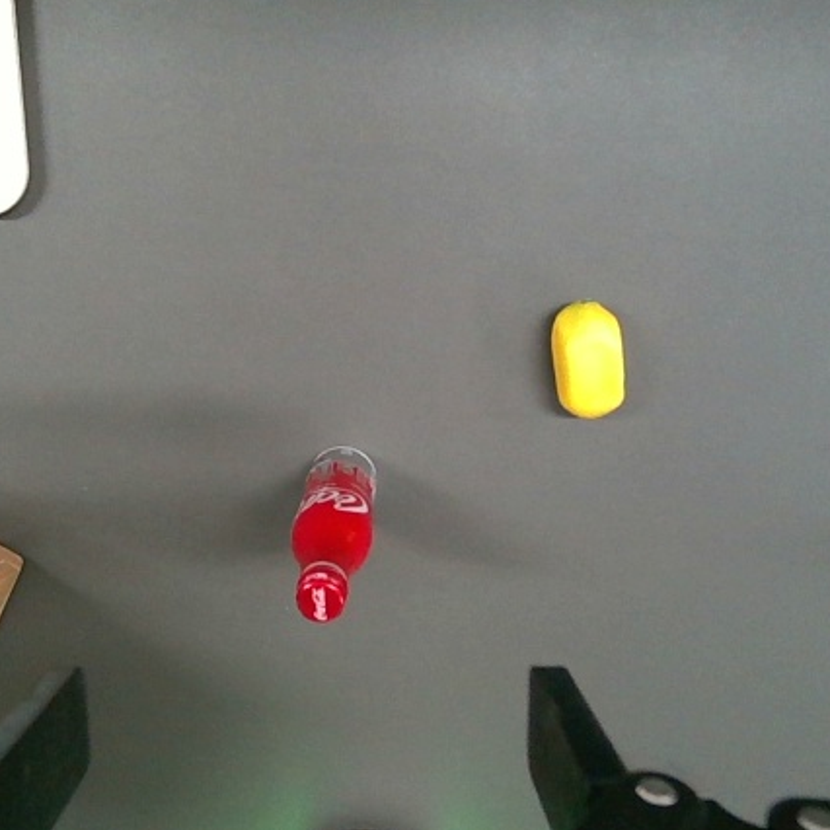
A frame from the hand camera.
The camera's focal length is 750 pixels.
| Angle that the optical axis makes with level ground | 74° |
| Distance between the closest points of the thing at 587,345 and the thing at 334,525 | 140 millimeters |
